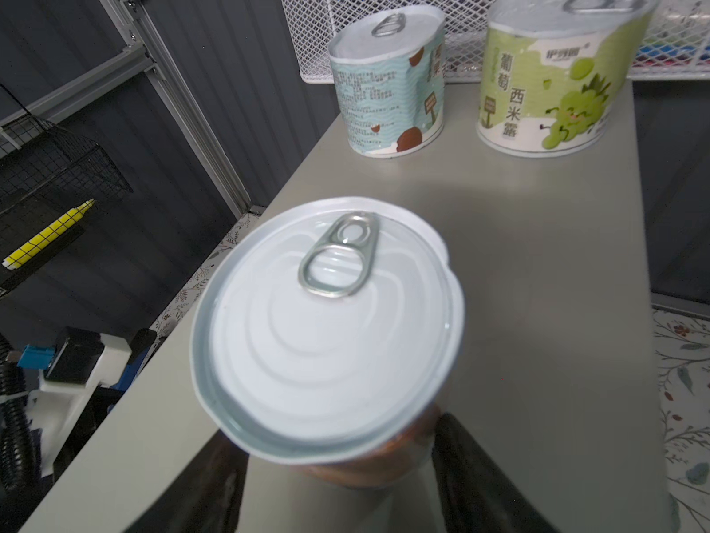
Operator: depth of the point at x=134, y=181
Robot: approx. 0.596 m
Operator: Which one is closer to the lens, the point at x=664, y=315 or the point at x=669, y=182, in this image?
Robot: the point at x=669, y=182
Operator: Which of the two, the point at x=60, y=51 or the point at x=586, y=293, is further from the camera?
Robot: the point at x=60, y=51
Operator: How much distance lies between the point at x=586, y=293 and the point at x=664, y=315, point to point?
Robot: approx. 0.480 m
Operator: How far away from the viewer does the point at x=380, y=212 sit?
Robot: approx. 0.094 m
